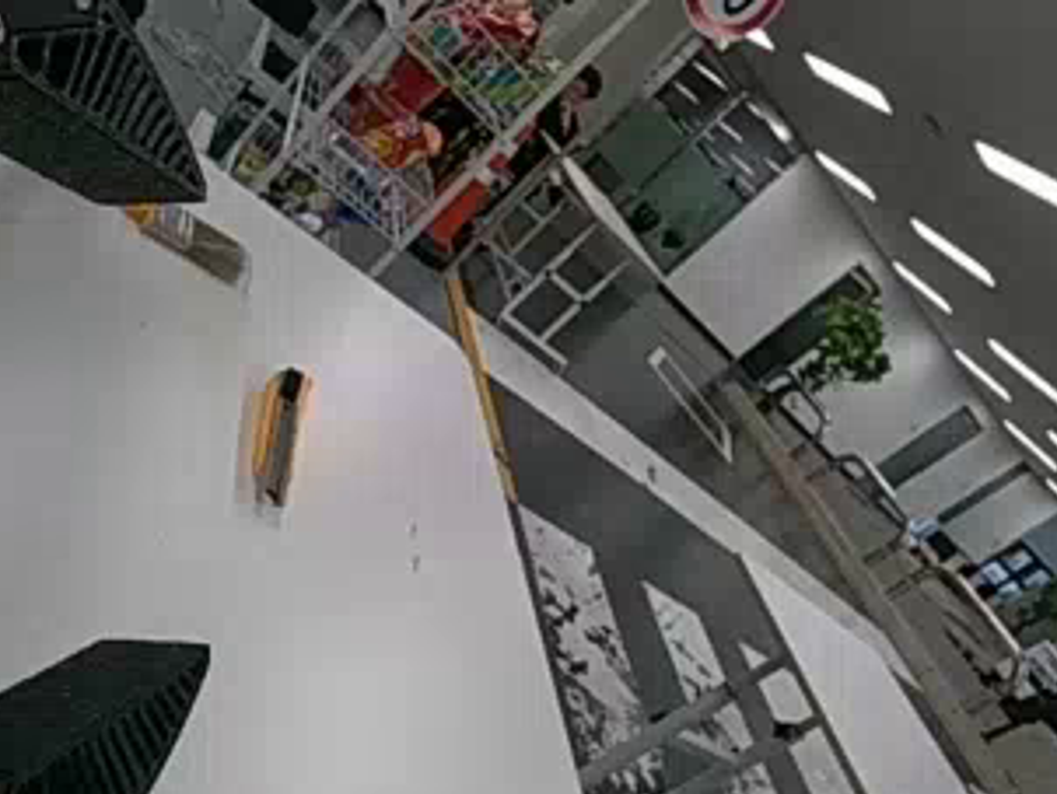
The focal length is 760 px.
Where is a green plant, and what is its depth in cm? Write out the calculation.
Position in the image: (848, 358)
Opposite edges: (836, 298), (848, 378)
Apparent size = sqrt((848 - 836)^2 + (378 - 298)^2) = 81 px
True size ≈ 77.1 cm
Depth = focal length * true size / apparent size = 760 * 77.1 / 81 = 723.4 cm
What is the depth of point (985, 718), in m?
5.734
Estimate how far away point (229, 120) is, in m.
2.278
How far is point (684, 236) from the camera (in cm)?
713.5
